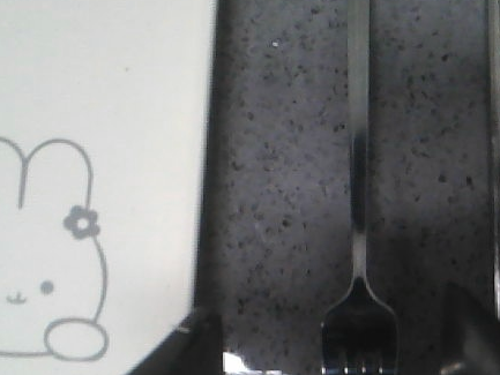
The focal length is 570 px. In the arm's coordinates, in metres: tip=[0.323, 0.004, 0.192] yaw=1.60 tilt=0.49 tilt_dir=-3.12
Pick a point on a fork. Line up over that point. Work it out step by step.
Fork: at (358, 325)
Going straight down, the gripper lands at: (338, 316)
Offset right in the picture ≈ 0.006 m
Offset up in the picture ≈ -0.003 m
Picture right, in the arm's axes = (cos(yaw), sin(yaw)) = (cos(1.60), sin(1.60)) = (-0.029, 1.000)
Picture up, in the arm's axes = (-sin(yaw), cos(yaw)) = (-1.000, -0.029)
Move = offset right · picture right + offset up · picture up = 0.006 · (-0.029, 1.000) + (-0.003) · (-1.000, -0.029) = (0.003, 0.006) m
Goal = tip + move = (0.323, 0.004) + (0.003, 0.006) = (0.326, 0.010) m
Length of the move = √(0.003² + 0.006²) = 0.007 m
Already lined up (within 0.02 m)? 0.007 < 0.02, so yes
